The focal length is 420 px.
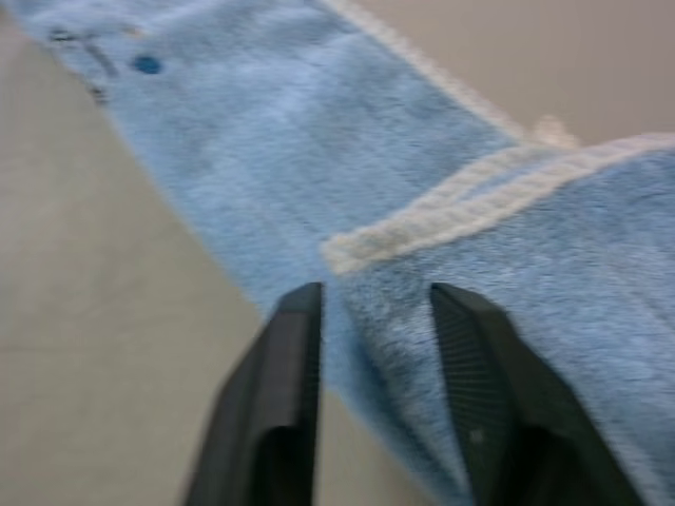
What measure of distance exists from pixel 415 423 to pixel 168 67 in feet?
0.510

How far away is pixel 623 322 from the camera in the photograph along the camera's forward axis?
10.3 centimetres

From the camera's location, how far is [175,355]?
0.125 m

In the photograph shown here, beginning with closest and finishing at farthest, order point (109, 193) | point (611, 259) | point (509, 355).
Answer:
point (509, 355) → point (611, 259) → point (109, 193)

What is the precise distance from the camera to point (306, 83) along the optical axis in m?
0.157

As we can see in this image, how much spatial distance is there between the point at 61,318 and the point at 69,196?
0.046 meters

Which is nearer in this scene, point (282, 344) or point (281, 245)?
point (282, 344)

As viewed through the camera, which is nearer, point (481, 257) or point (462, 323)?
point (462, 323)

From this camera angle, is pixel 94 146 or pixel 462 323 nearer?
pixel 462 323

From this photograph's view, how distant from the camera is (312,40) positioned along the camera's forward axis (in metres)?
0.166

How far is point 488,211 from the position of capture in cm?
11.6

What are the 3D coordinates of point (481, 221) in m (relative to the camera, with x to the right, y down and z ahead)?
(0.041, -0.009, 0.115)

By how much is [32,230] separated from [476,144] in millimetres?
157

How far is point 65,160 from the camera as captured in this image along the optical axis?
15.4cm

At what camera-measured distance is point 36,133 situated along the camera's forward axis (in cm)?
15.8

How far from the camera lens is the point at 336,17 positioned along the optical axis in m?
0.173

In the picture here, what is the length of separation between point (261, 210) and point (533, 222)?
8.2cm

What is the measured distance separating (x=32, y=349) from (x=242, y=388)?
0.099 m

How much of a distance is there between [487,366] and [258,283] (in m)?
0.079

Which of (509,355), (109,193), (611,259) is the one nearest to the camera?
(509,355)

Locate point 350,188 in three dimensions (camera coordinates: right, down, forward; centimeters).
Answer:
(0.6, -2.2, 13.9)

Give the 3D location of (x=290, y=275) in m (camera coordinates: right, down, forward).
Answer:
(-0.013, 0.007, 0.129)

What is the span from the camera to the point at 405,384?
10.0 cm
